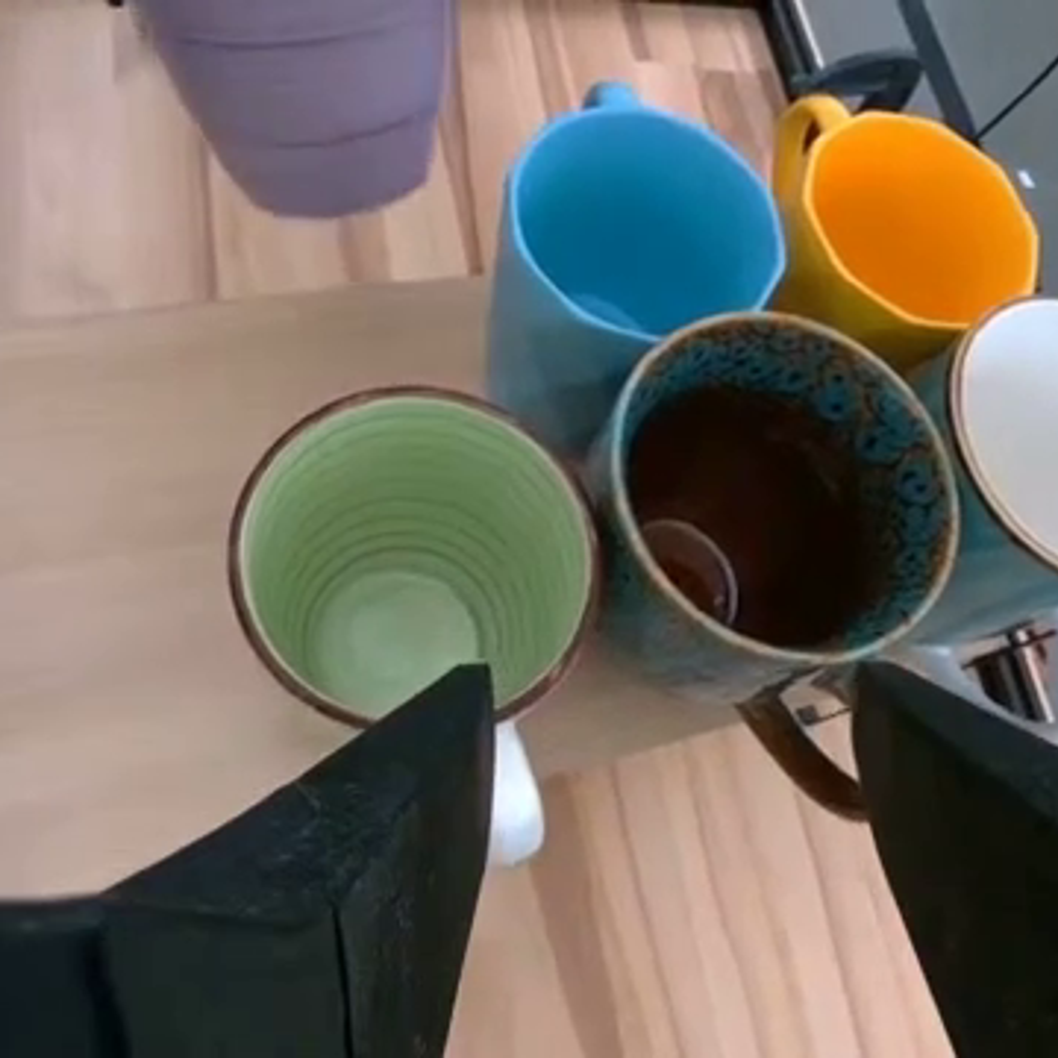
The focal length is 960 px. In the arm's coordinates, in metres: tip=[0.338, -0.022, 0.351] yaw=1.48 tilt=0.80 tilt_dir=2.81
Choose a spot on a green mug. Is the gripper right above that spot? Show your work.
Green mug: at (409, 559)
Where the gripper would land: (467, 858)
Offset right in the picture ≈ -0.028 m
Offset up in the picture ≈ 0.070 m
Picture right, in the arm's axes = (cos(yaw), sin(yaw)) = (cos(1.48), sin(1.48)) = (0.091, 0.996)
Picture up, in the arm's axes = (-sin(yaw), cos(yaw)) = (-0.996, 0.091)
Move = offset right × picture right + offset up × picture up = -0.028 × (0.091, 0.996) + 0.070 × (-0.996, 0.091) = (-0.072, -0.022) m
New position = tip + move = (0.338, -0.022) + (-0.072, -0.022) = (0.266, -0.044) m
Length of the move = √((-0.072)² + (-0.022)²) = 0.075 m
Lined up (within 0.02 m)? 0.075 ≥ 0.02, so no
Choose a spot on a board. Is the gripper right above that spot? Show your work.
Board: at (45, 559)
Where the gripper would land: (467, 858)
Offset right in the picture ≈ -0.142 m
Offset up in the picture ≈ 0.088 m
Picture right, in the arm's axes = (cos(yaw), sin(yaw)) = (cos(1.48), sin(1.48)) = (0.091, 0.996)
Picture up, in the arm's axes = (-sin(yaw), cos(yaw)) = (-0.996, 0.091)
Move = offset right × picture right + offset up × picture up = -0.142 × (0.091, 0.996) + 0.088 × (-0.996, 0.091) = (-0.101, -0.133) m
New position = tip + move = (0.338, -0.022) + (-0.101, -0.133) = (0.237, -0.155) m
Length of the move = √((-0.101)² + (-0.133)²) = 0.167 m
Lined up (within 0.02 m)? 0.167 ≥ 0.02, so no
